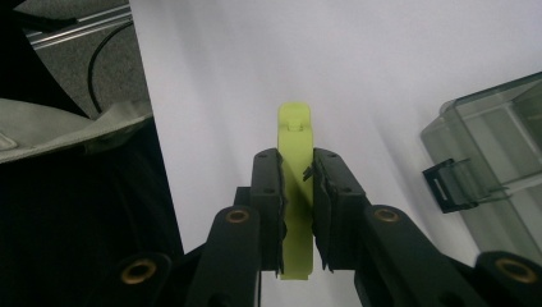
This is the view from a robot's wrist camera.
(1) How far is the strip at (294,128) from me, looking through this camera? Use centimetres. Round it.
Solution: 9 centimetres
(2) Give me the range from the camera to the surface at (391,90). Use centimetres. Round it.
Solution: 19 centimetres
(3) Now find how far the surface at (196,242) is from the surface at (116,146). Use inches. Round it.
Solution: 6 inches
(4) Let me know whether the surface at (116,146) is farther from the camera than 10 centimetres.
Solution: yep
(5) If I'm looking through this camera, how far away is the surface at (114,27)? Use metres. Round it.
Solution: 1.04 metres
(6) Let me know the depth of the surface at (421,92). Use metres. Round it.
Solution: 0.19 metres
